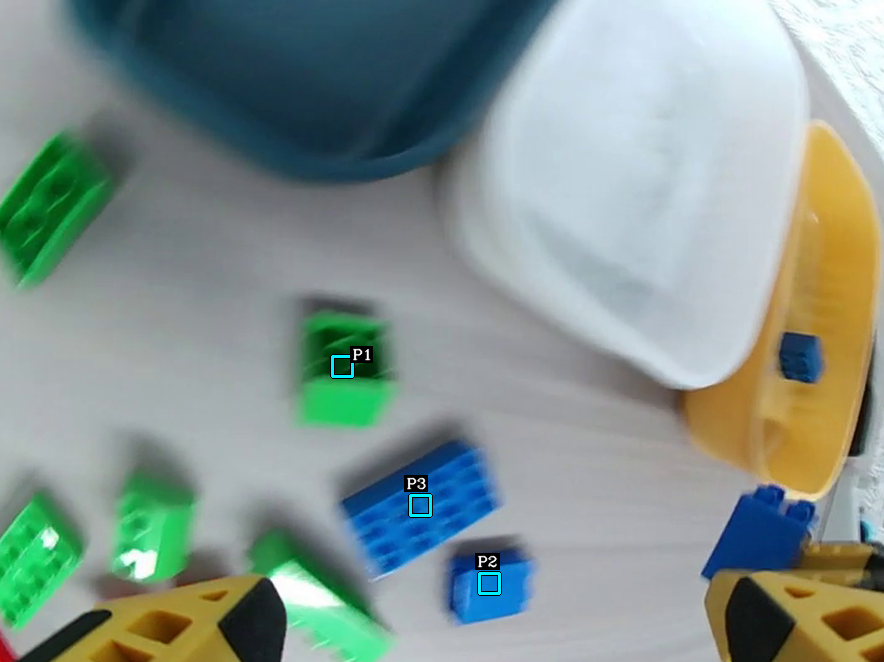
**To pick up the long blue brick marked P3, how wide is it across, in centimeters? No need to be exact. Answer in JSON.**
{"result_cm": 4}

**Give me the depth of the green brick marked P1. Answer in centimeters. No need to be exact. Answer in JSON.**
{"result_cm": 19}

